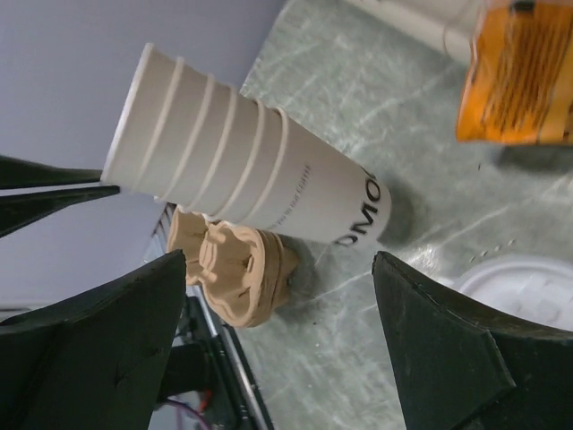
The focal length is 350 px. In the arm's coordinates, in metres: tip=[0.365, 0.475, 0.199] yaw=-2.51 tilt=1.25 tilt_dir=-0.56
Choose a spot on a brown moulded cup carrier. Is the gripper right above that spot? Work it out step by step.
Brown moulded cup carrier: pixel (235, 273)
Spot straight below the gripper: (462, 268)
Gap right in the image ≈ -0.245 m
Gap up in the image ≈ 0.001 m
Image right, in the arm's axes = (cos(yaw), sin(yaw)) = (cos(-2.51), sin(-2.51)) = (-0.807, -0.590)
Image up, in the arm's axes = (-sin(yaw), cos(yaw)) = (0.590, -0.807)
Move = gap right × image right + gap up × image up = -0.245 × (-0.807, -0.590) + 0.001 × (0.590, -0.807) = (0.198, 0.144) m
Target = tip + move = (0.365, 0.475) + (0.198, 0.144) = (0.563, 0.619) m
Length of the move = √(0.198² + 0.144²) = 0.245 m
Lined up (within 0.02 m)? 0.245 ≥ 0.02, so no
